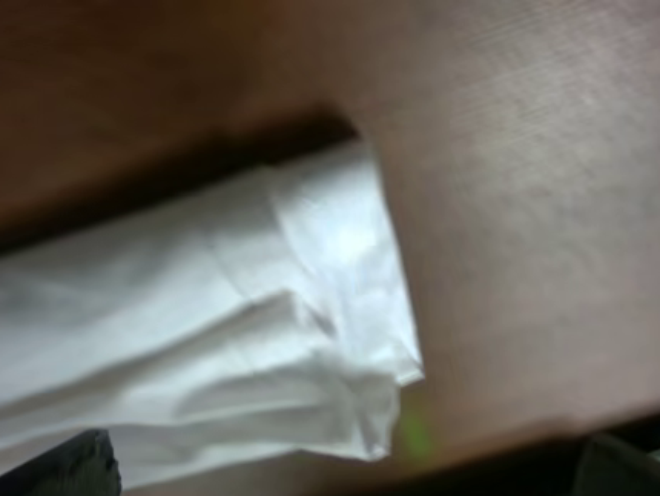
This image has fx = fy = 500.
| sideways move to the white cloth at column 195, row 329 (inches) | left by 1.8 |
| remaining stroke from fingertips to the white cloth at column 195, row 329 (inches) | 2.3 |
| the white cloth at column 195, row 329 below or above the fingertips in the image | above |
